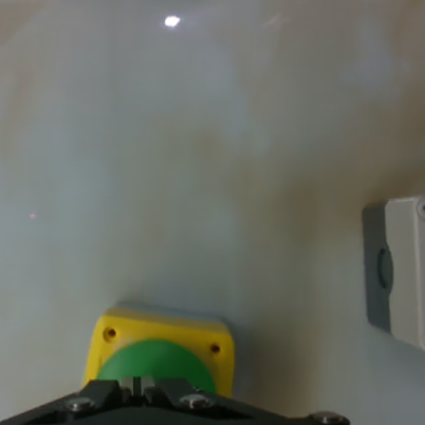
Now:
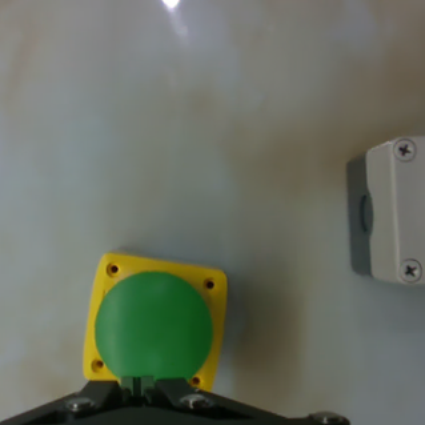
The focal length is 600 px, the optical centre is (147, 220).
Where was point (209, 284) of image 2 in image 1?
[215, 348]
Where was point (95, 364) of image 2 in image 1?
out of view
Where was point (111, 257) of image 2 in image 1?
[108, 321]
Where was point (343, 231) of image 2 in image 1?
[359, 282]
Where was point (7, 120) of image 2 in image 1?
[2, 165]
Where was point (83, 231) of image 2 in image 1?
[82, 282]
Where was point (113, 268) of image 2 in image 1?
[111, 332]
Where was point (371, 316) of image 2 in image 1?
[390, 374]
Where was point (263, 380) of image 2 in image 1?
out of view
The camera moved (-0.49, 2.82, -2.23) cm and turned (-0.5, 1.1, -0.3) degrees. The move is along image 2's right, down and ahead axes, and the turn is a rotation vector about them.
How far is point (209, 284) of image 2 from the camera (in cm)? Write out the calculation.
Same point in image 1: (215, 348)
Lens distortion: small
Without the rotation = (215, 348) rotated by (0.5, -1.1, 0.3) degrees = (203, 343)
Disparity in y = 343 − 284 = 59 px
Pixels from centre = 343 − 220 = 123 px
Depth = (focal length × move down − pixels from centre × move ahead) / disparity = (600 × 2.82 − 123 × (-2.23)) / 59 = (1692 − (-274.29)) / 59 = 1966.29 / 59 = 33.3 cm
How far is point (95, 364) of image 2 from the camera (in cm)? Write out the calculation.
Same point in image 1: out of view, so can't triangulate
Estimated depth ≈ 32.7 cm
